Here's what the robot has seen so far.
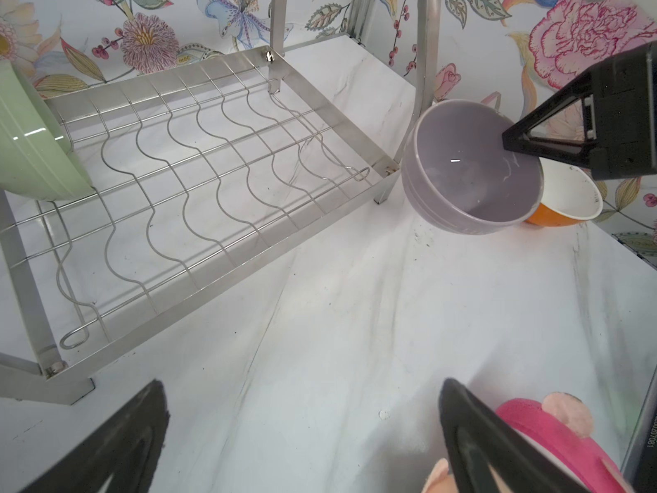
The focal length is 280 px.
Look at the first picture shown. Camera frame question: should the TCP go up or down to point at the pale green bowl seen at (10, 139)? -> up
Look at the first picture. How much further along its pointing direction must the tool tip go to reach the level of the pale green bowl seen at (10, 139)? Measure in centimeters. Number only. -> 16.3
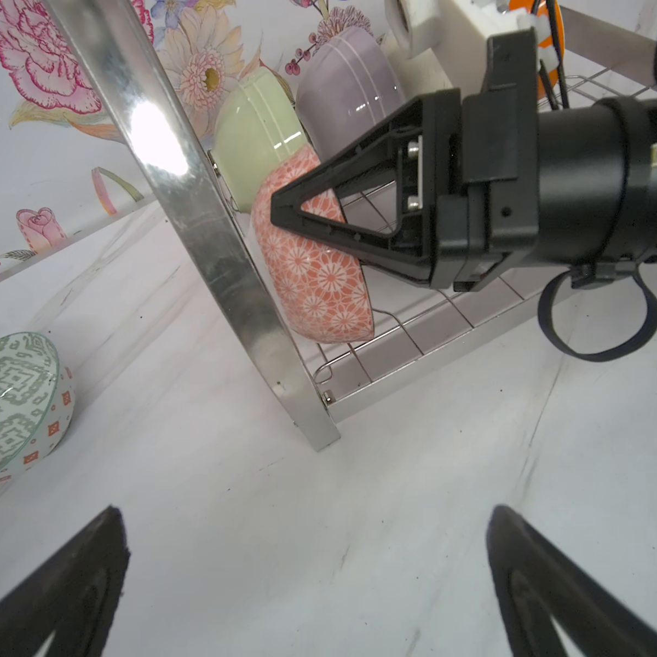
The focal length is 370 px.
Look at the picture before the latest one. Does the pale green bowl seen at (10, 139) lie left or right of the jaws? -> left
